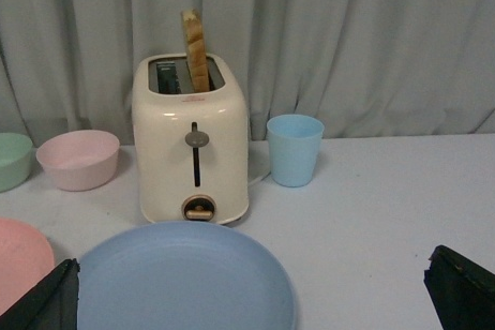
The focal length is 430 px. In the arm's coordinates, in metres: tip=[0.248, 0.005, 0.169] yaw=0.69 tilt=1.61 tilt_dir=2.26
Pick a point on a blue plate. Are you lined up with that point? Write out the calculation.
Blue plate: pixel (186, 311)
Spot straight below the gripper: below the image
Error right in the image ≈ -0.030 m
Error up in the image ≈ 0.222 m
Image right, in the arm's axes = (cos(yaw), sin(yaw)) = (cos(0.69), sin(0.69)) = (0.771, 0.637)
Image up, in the arm's axes = (-sin(yaw), cos(yaw)) = (-0.637, 0.771)
Move = error right * image right + error up * image up = -0.030 * (0.771, 0.637) + 0.222 * (-0.637, 0.771) = (-0.165, 0.152) m
Goal = tip + move = (0.248, 0.005) + (-0.165, 0.152) = (0.083, 0.157) m
Length of the move = sqrt((-0.165)^2 + 0.152^2) = 0.224 m
Lined up (within 0.02 m)? 0.224 >= 0.02, so no
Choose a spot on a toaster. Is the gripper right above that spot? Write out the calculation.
Toaster: pixel (190, 134)
Spot straight below the gripper: below the image
Error right in the image ≈ -0.023 m
Error up in the image ≈ 0.324 m
Image right, in the arm's axes = (cos(yaw), sin(yaw)) = (cos(0.69), sin(0.69)) = (0.771, 0.637)
Image up, in the arm's axes = (-sin(yaw), cos(yaw)) = (-0.637, 0.771)
Move = error right * image right + error up * image up = -0.023 * (0.771, 0.637) + 0.324 * (-0.637, 0.771) = (-0.224, 0.235) m
Goal = tip + move = (0.248, 0.005) + (-0.224, 0.235) = (0.024, 0.240) m
Length of the move = sqrt((-0.224)^2 + 0.235^2) = 0.325 m
Lined up (within 0.02 m)? 0.325 >= 0.02, so no
